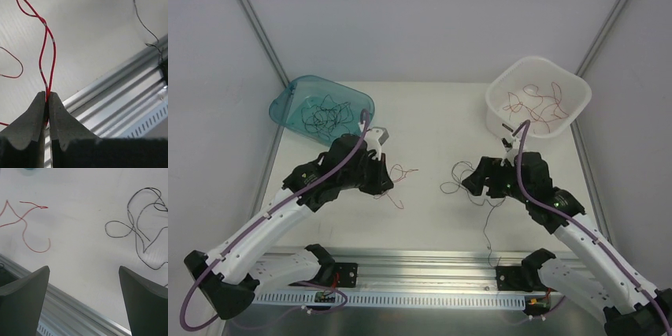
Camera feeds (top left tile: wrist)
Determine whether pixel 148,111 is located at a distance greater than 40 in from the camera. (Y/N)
N

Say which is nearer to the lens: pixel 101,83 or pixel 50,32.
pixel 50,32

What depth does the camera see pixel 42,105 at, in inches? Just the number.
4.4

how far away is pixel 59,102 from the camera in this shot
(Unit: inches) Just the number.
4.8

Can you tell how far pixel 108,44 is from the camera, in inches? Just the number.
16.6

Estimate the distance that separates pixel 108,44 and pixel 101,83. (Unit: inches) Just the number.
2.9

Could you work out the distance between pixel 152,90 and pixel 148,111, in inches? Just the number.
1.8

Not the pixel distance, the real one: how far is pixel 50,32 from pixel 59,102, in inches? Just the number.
10.2

